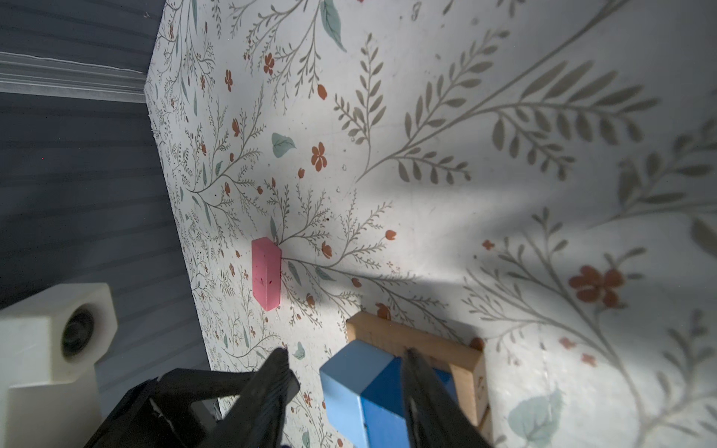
1. Is point (551, 248) in excess of 6 inches from the lens?
Nope
2. I'd like the distance from the camera to point (607, 257). Reply in plain English.
It's about 3.1 inches away.
3. what depth is point (458, 63) at
Reply in plain English.
Maybe 3.8 inches.
4. Work out how far point (262, 86) is from the camera's viewpoint. Reply in plain English.
That's 7.8 inches.
